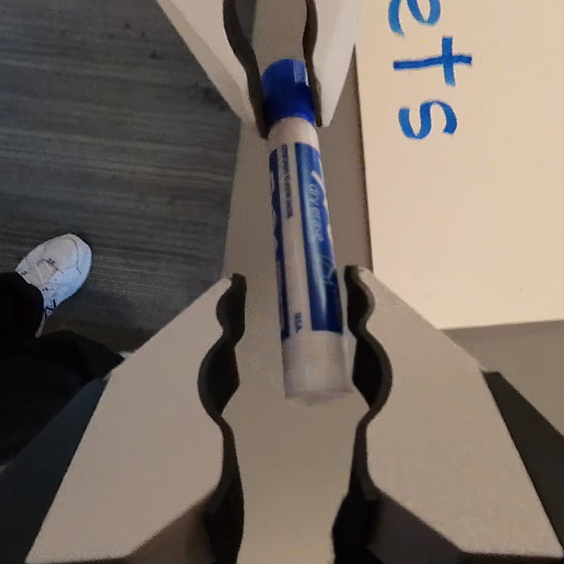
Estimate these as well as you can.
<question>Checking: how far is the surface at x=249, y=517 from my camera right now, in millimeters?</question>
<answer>About 263 mm</answer>
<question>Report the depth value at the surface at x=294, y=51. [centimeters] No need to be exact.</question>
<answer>About 28 cm</answer>
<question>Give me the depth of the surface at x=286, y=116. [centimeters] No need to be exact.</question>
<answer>About 16 cm</answer>
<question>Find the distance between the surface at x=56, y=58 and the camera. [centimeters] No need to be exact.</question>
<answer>About 109 cm</answer>
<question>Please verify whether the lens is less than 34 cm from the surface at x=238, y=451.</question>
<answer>Yes</answer>
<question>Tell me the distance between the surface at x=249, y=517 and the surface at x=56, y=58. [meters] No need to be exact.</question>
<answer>About 1.12 m</answer>
